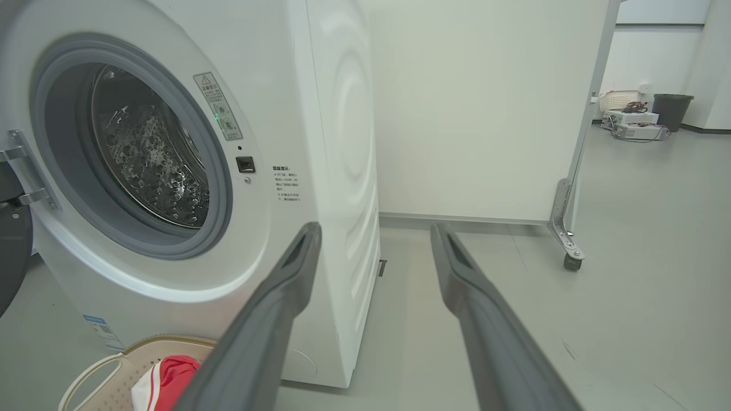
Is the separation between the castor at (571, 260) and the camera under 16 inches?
No
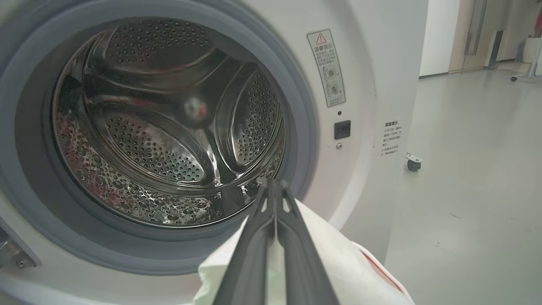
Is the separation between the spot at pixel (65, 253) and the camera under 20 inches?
Yes
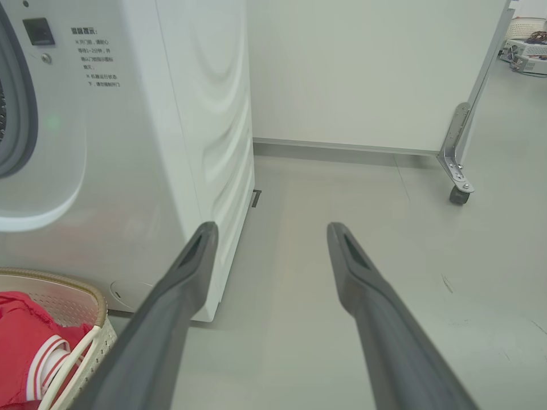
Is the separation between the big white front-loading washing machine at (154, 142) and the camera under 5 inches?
No
